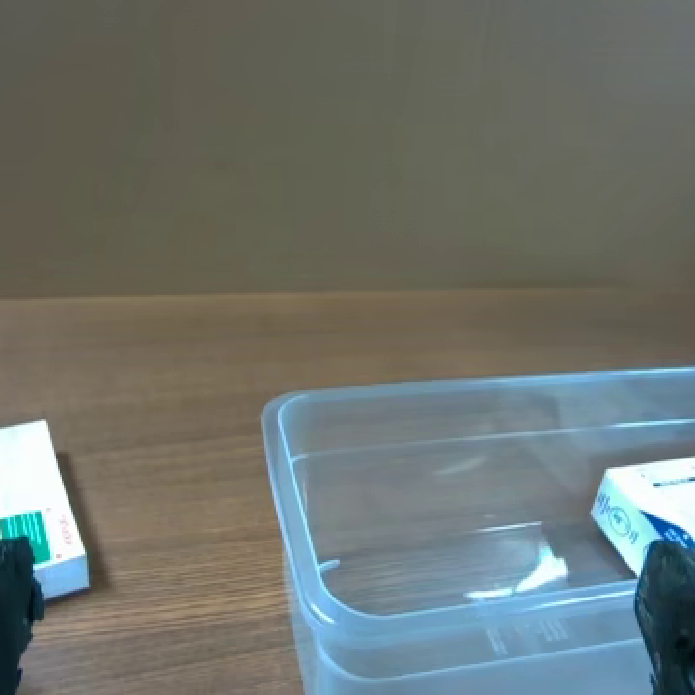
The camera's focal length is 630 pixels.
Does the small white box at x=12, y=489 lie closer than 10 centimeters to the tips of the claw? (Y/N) N
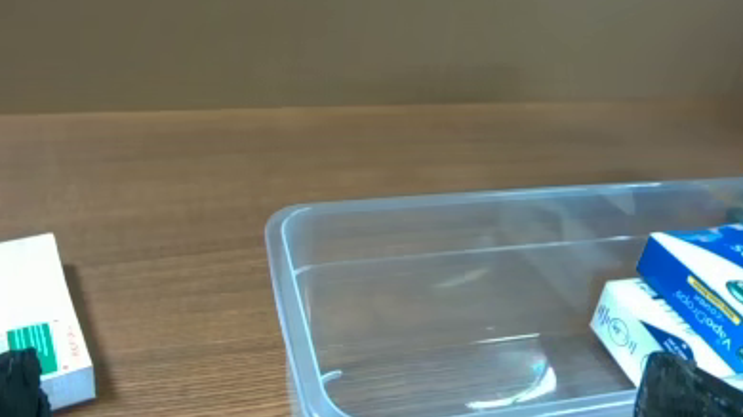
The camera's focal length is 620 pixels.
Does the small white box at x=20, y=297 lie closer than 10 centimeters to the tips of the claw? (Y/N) N
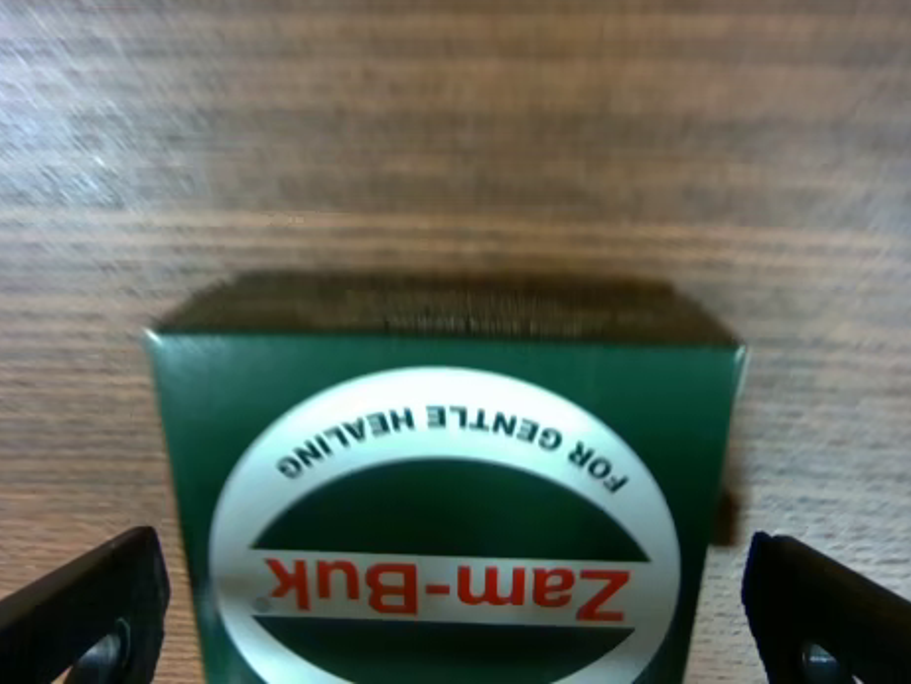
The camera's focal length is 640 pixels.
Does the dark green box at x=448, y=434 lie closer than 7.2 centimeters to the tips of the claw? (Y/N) Y
